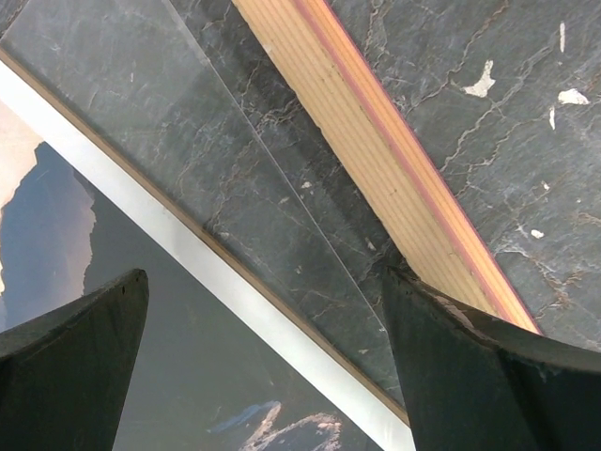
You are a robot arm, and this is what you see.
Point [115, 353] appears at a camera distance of 11.2 centimetres.
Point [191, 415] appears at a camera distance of 19.8 centimetres.
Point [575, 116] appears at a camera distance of 12.6 centimetres.
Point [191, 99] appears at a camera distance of 15.3 centimetres.
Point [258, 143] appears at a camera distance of 15.1 centimetres.
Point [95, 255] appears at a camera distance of 18.2 centimetres.
